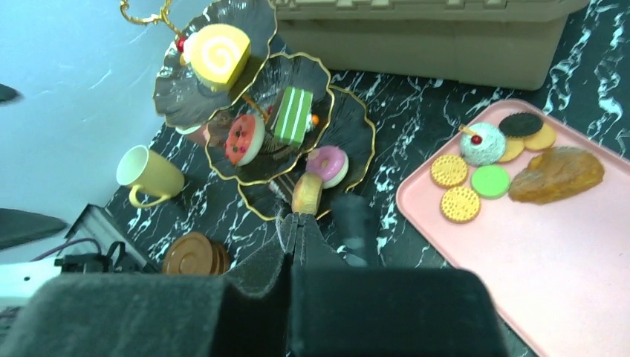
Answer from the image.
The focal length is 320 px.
depth from camera for the spot at (x=437, y=113)
Use centimeters. Leave out the unit.

48.9

What's farther from the viewpoint: the spot at (x=85, y=19) or the spot at (x=576, y=233)?

spot at (x=85, y=19)

How much is the distance from the spot at (x=125, y=190) to the spot at (x=437, y=113)? Use centimeters. Leave out the unit.

68.5

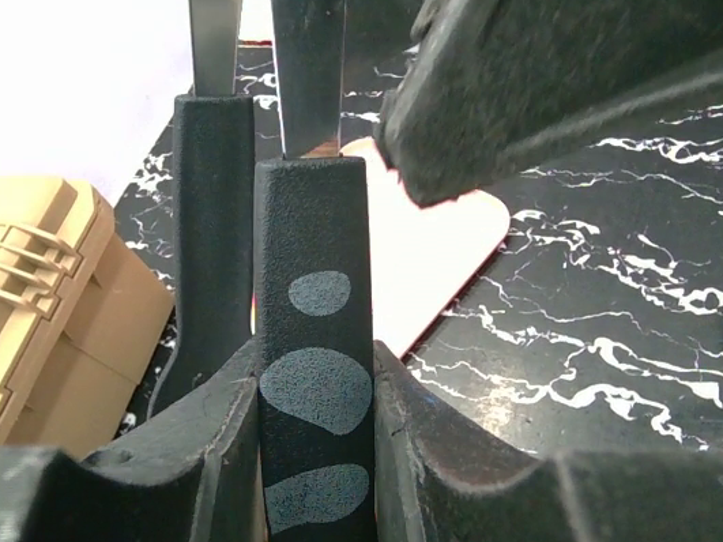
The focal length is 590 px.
depth from camera for the spot at (x=232, y=539)
Use centimeters. Leave out the unit.

7.8

What's farther from the viewpoint: the spot at (x=341, y=399) or the spot at (x=151, y=454)?

spot at (x=341, y=399)

How much is the distance from the spot at (x=426, y=300) to the spot at (x=64, y=151)? Use centimeters. Leave out the unit.

48.0

